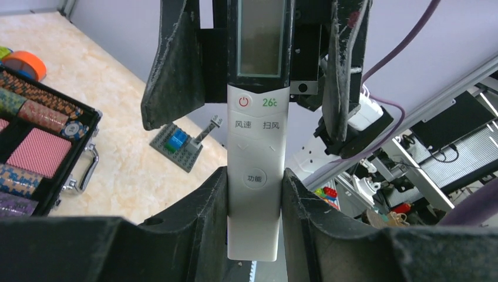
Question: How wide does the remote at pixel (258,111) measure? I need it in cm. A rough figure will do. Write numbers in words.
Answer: Three centimetres

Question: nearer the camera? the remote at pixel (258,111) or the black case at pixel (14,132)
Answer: The remote

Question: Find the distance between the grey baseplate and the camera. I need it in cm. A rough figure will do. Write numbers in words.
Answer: Seventy-one centimetres

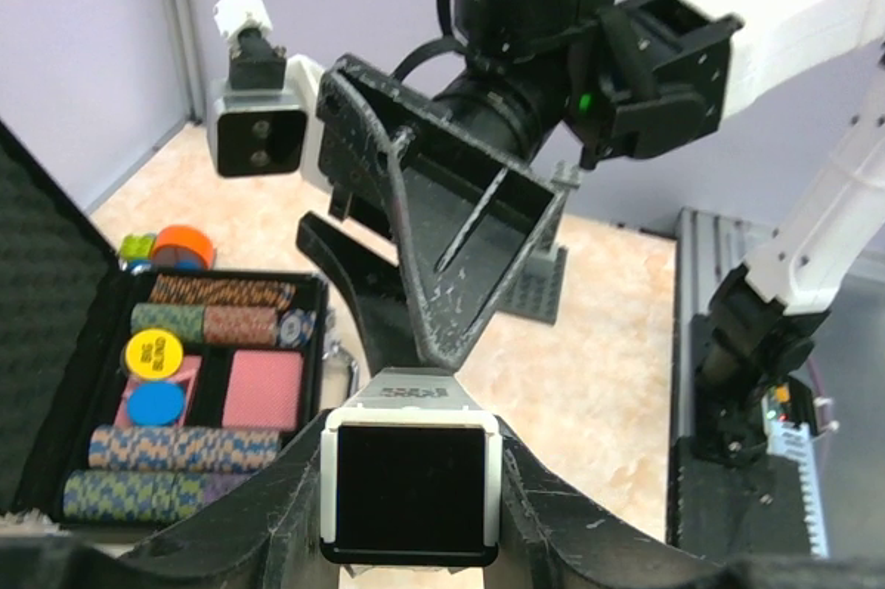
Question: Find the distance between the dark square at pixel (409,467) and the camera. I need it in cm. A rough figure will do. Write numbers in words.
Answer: Ten centimetres

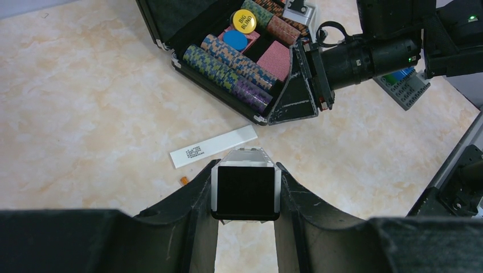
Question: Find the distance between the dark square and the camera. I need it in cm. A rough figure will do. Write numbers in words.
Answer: Ten centimetres

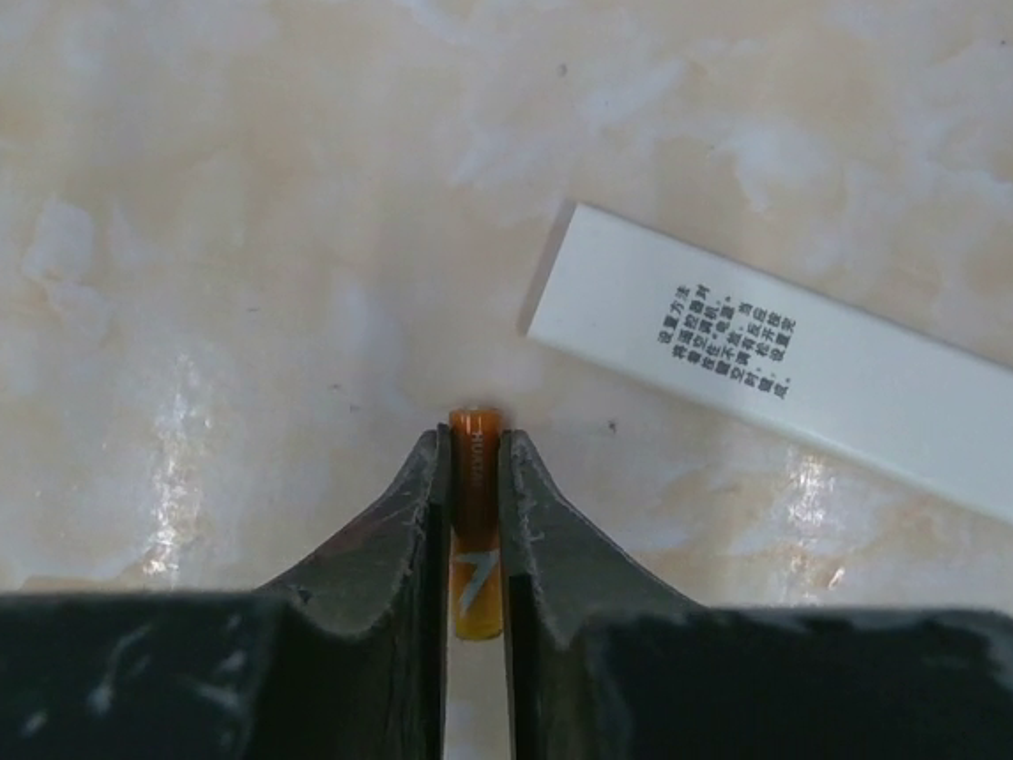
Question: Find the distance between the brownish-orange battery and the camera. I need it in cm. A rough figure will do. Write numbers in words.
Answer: Fifteen centimetres

